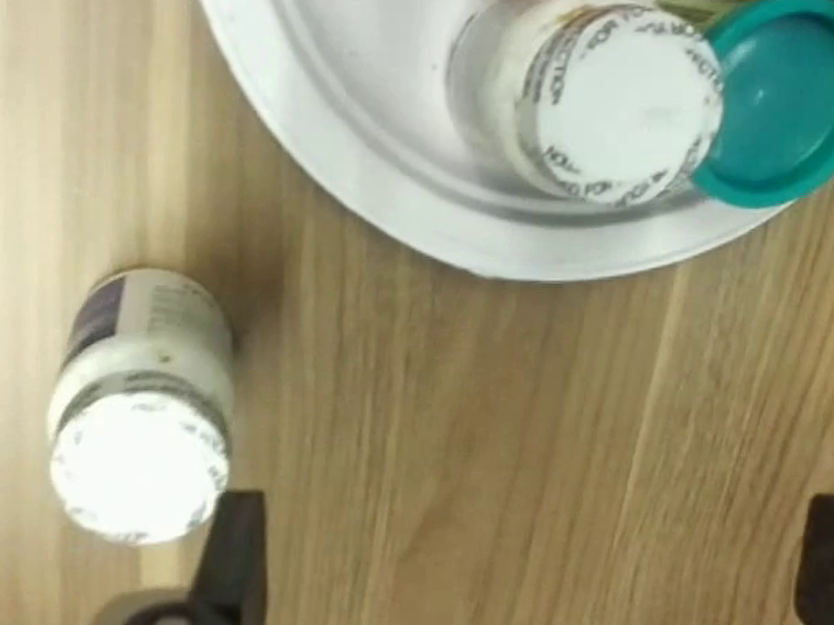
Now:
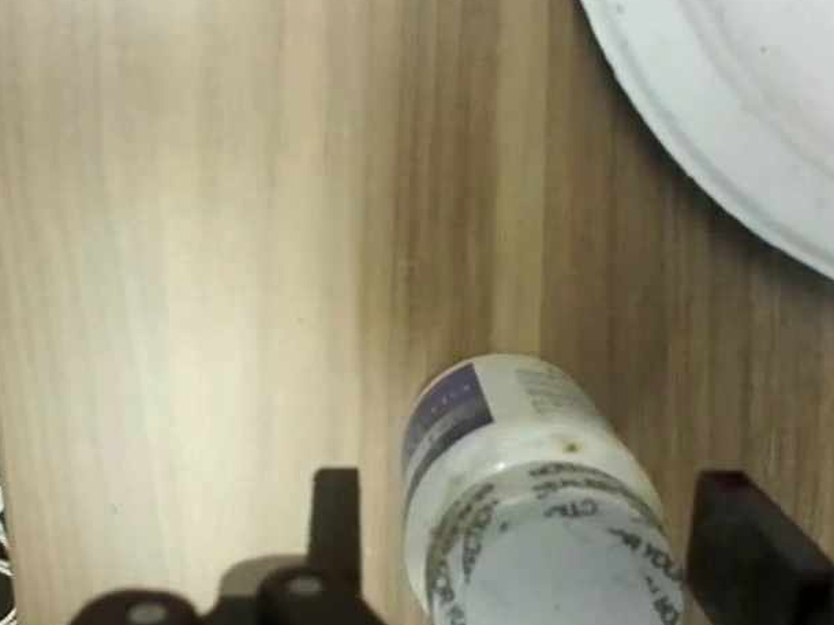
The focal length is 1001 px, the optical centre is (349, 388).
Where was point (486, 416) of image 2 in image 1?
[112, 330]
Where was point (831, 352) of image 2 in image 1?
[403, 283]
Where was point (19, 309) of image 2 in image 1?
out of view
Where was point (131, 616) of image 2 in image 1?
on the gripper
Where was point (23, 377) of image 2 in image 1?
out of view
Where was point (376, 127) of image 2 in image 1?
[49, 78]
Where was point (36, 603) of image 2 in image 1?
out of view
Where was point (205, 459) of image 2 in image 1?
out of view
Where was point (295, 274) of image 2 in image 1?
out of view
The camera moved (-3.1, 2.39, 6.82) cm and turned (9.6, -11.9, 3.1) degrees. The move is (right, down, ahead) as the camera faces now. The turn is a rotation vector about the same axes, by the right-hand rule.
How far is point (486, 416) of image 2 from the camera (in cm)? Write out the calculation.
Same point in image 1: (112, 330)
Lens distortion: small
With the camera's turn undone = (112, 330) rotated by (-9.6, 11.9, -3.1) degrees = (326, 505)
Disparity in x = 326 - 486 = -160 px
Pixels from centre = 326 - 349 = -23 px
Depth = (focal length * move right - pixels from centre * move ahead) / disparity = (1001 * (-3.1) - (-23) * 6.82) / (-160) = (-3103.1 - (-156.86)) / (-160) = -2946.24 / (-160) = 18.4 cm
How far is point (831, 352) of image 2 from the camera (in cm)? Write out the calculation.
Same point in image 1: (403, 283)
Lens distortion: small
With the camera's turn undone = (403, 283) rotated by (-9.6, 11.9, -3.1) degrees = (615, 442)
Disparity in x = 615 - 831 = -216 px
Pixels from centre = 615 - 349 = 266 px
Depth = (focal length * move right - pixels from centre * move ahead) / disparity = (1001 * (-3.1) - 266 * 6.82) / (-216) = (-3103.1 - 1814.12) / (-216) = -4917.22 / (-216) = 22.8 cm
